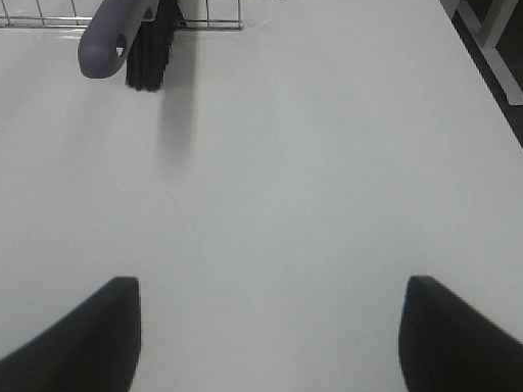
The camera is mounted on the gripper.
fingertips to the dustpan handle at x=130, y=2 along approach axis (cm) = 31.3
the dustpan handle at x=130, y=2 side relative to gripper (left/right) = left
